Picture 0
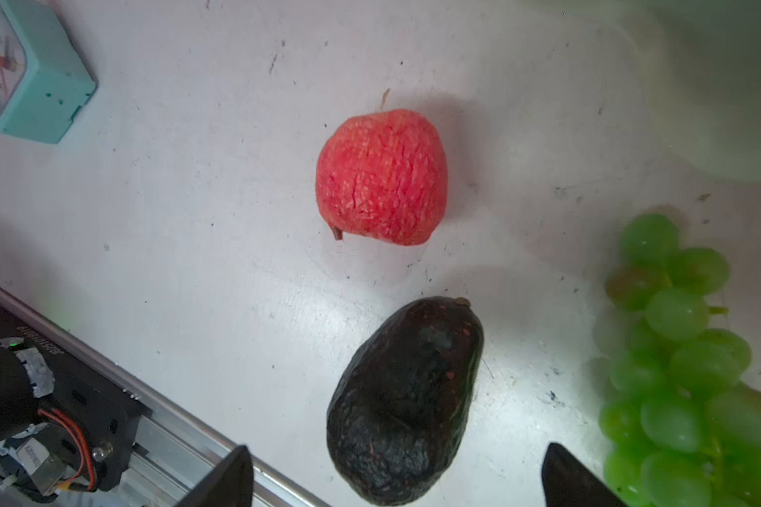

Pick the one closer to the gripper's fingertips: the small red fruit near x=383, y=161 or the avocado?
The avocado.
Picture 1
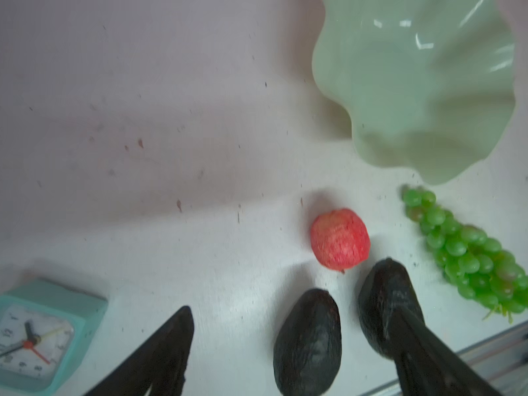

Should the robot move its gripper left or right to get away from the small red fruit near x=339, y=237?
Left.
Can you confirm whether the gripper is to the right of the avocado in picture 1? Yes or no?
No.
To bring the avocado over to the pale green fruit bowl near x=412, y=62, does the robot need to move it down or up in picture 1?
Up.
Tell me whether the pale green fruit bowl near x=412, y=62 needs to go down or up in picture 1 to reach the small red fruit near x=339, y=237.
Down.
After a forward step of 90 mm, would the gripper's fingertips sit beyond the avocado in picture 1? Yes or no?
Yes.
